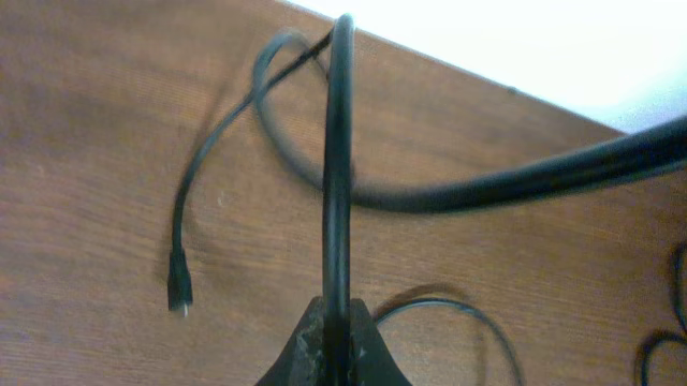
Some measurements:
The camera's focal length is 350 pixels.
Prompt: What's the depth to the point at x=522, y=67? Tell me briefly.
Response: Maybe 360 mm.

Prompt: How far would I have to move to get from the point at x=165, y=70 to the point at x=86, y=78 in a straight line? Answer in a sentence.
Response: The distance is about 54 mm.

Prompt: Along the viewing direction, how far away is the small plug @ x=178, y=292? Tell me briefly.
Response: Roughly 232 mm from the viewpoint.

